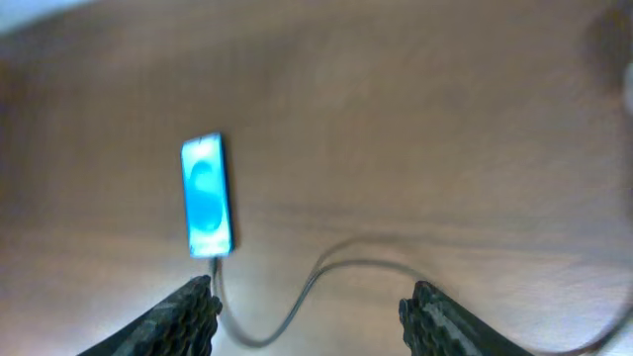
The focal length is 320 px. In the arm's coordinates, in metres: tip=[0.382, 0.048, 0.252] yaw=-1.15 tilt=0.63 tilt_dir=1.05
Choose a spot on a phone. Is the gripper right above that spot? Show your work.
Phone: pixel (208, 204)
Spot straight below the gripper: (414, 227)
Offset right in the image ≈ -0.267 m
Offset up in the image ≈ 0.021 m
Image right, in the arm's axes = (cos(yaw), sin(yaw)) = (cos(-1.15), sin(-1.15)) = (0.408, -0.913)
Image up, in the arm's axes = (-sin(yaw), cos(yaw)) = (0.913, 0.408)
Move = offset right × image right + offset up × image up = -0.267 × (0.408, -0.913) + 0.021 × (0.913, 0.408) = (-0.090, 0.252) m
Goal = tip + move = (0.382, 0.048) + (-0.090, 0.252) = (0.292, 0.300) m
Length of the move = √((-0.090)² + 0.252²) = 0.268 m
Lined up (within 0.02 m)? 0.268 ≥ 0.02, so no
